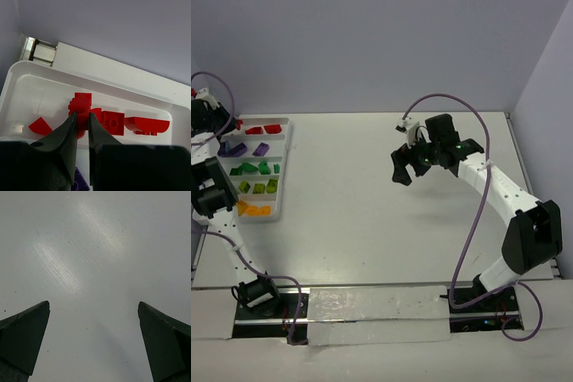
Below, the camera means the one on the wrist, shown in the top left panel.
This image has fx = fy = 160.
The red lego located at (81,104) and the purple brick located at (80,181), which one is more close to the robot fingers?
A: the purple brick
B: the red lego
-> B
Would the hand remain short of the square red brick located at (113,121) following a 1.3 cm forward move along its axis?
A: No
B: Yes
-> B
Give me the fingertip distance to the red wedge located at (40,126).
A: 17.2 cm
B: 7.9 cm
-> B
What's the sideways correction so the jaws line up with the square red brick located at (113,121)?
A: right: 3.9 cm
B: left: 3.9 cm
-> A
